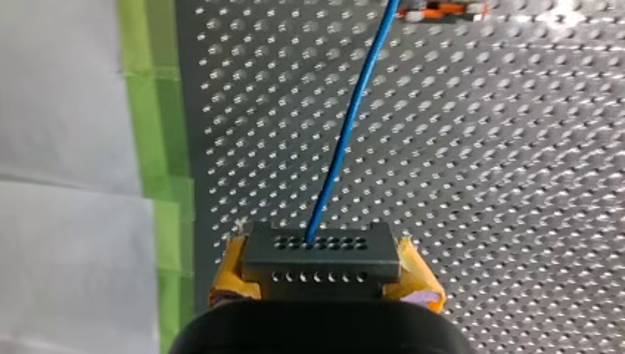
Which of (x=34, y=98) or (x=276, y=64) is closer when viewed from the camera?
(x=276, y=64)

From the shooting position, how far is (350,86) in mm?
375

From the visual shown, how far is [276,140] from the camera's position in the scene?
1.321 feet

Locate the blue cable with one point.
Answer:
[347, 139]

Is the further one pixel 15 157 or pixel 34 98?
pixel 15 157

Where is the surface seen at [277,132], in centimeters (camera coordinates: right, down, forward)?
(-3.3, -5.2, 40.0)

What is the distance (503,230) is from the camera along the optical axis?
1.358ft

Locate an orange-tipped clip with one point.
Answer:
(444, 9)

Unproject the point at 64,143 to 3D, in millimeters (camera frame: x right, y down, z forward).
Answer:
(-242, -44, 431)

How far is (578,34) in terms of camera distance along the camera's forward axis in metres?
0.340

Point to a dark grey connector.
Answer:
(317, 255)

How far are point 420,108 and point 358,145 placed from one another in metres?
0.061

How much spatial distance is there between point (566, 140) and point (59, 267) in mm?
531

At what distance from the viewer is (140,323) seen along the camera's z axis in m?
0.513

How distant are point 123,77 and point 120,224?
154mm

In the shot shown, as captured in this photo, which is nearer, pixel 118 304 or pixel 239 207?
pixel 239 207

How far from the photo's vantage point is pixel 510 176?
39.7 cm

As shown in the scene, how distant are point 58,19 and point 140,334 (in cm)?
34.3

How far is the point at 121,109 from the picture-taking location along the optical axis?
1.340 feet

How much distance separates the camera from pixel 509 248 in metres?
0.421
